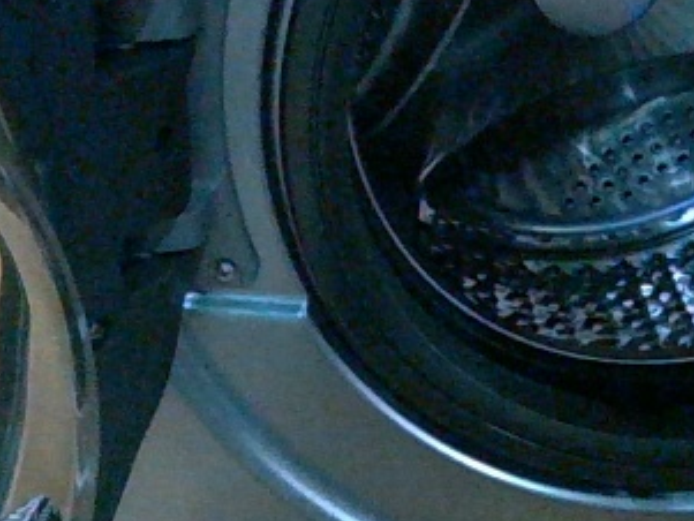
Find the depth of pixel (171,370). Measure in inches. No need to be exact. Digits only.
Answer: 17
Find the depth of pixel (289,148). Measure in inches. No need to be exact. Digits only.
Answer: 15
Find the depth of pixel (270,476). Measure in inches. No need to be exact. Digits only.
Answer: 18
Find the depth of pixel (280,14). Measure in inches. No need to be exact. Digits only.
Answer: 14
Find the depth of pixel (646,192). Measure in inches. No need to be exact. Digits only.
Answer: 32
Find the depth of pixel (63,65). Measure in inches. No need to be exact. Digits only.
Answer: 11
